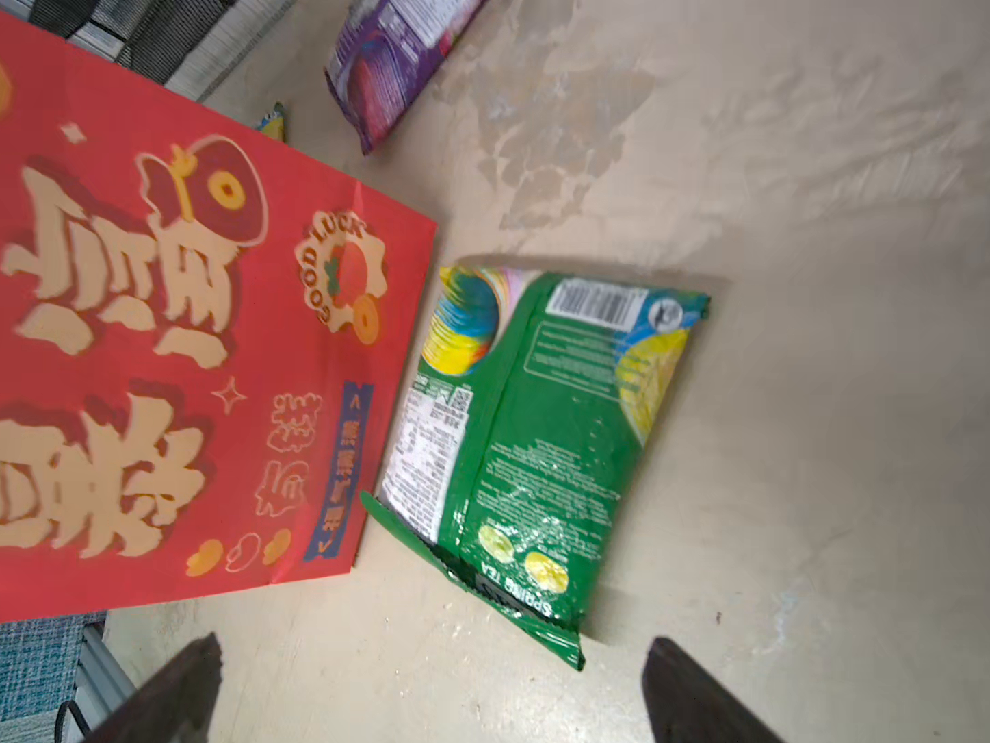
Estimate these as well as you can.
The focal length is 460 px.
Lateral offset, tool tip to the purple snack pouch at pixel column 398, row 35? Left: 1.6 cm.
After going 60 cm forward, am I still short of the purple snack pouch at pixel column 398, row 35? No.
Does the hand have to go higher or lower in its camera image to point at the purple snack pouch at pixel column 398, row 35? Up.
